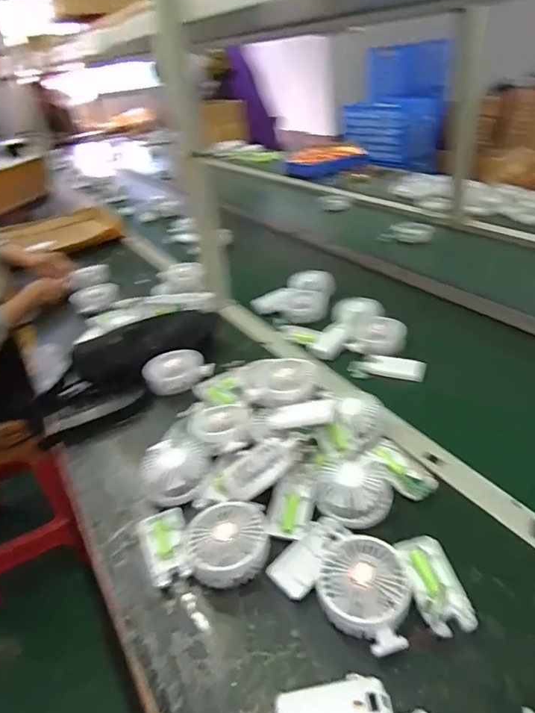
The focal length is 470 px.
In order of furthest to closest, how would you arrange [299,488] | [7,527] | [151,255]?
[151,255]
[7,527]
[299,488]

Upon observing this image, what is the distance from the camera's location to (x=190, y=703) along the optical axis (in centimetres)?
44.9

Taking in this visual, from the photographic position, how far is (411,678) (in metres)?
0.432

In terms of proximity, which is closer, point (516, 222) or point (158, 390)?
point (158, 390)

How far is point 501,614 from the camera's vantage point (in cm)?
45.8

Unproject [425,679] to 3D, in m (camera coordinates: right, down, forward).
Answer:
(0.140, 0.284, 0.431)

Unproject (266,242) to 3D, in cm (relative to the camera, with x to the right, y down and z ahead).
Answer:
(-0.2, -35.2, 142.0)

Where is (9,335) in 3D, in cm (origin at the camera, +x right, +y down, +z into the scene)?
(-58.7, -5.0, 108.8)

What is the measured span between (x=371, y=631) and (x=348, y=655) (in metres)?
0.037

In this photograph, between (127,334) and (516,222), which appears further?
(516,222)

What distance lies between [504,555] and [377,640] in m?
0.179

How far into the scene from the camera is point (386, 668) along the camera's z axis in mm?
440

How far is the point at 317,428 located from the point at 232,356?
342 millimetres

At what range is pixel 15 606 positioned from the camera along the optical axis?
148.9 centimetres

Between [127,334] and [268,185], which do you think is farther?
[268,185]

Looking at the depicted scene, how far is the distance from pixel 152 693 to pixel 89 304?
900 mm

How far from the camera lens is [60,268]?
4.531 ft

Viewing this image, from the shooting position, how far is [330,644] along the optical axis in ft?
1.549

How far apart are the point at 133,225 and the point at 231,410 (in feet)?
5.263

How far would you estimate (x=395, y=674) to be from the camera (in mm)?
435

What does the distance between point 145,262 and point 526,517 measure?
157.5 cm

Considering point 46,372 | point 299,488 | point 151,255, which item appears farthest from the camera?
point 151,255

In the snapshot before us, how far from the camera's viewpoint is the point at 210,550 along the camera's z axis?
20.92 inches
